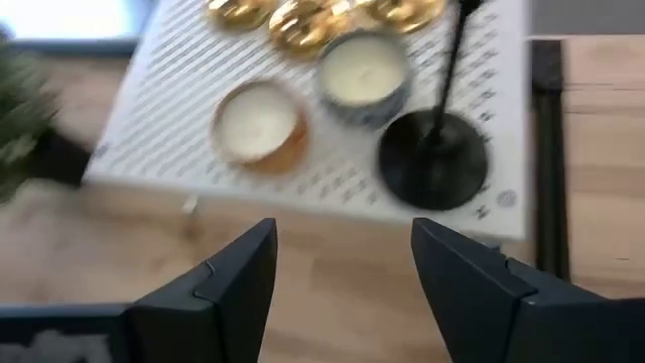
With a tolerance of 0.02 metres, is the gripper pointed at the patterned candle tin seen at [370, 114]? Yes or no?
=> No.
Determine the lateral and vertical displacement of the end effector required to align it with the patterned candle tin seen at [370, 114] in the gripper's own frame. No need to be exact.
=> Right: 2 centimetres, up: 2 centimetres.
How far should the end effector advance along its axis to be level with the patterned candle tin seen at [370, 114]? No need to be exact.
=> Approx. 11 centimetres.
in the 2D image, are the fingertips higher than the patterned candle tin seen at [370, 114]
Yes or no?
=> No.
